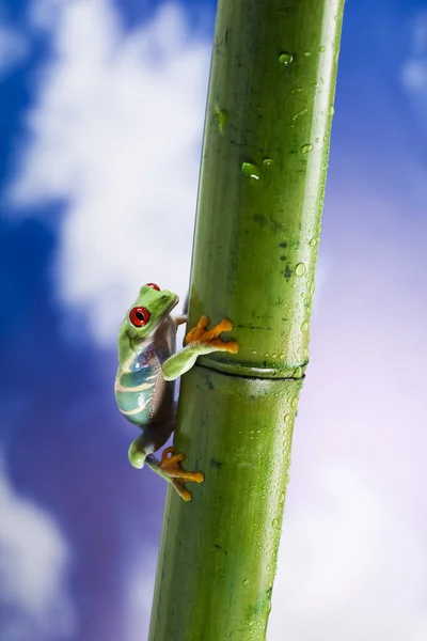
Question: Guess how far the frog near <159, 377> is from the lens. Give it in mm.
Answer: 306 mm

